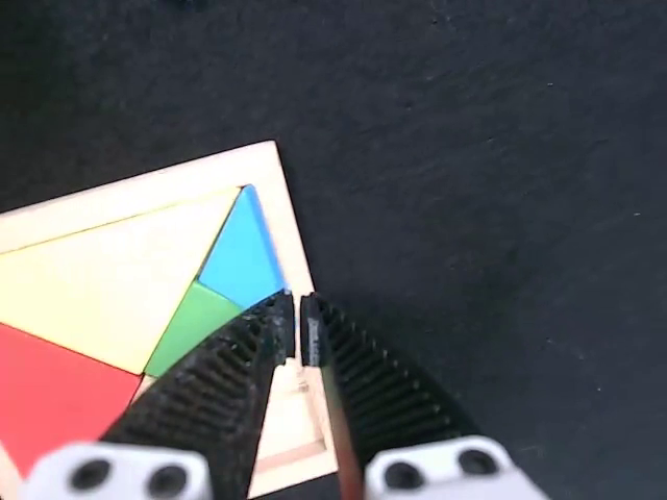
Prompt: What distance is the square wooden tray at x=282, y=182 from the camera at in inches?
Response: 6.0 inches.

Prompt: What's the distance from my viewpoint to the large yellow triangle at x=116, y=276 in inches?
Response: 5.9 inches.

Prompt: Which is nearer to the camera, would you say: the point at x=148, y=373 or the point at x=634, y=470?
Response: The point at x=148, y=373.

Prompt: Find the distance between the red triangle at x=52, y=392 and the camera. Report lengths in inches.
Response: 6.1 inches.

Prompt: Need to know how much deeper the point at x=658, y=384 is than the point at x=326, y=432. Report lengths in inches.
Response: 1.6 inches.

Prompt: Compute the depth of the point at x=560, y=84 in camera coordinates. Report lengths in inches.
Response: 6.7 inches.

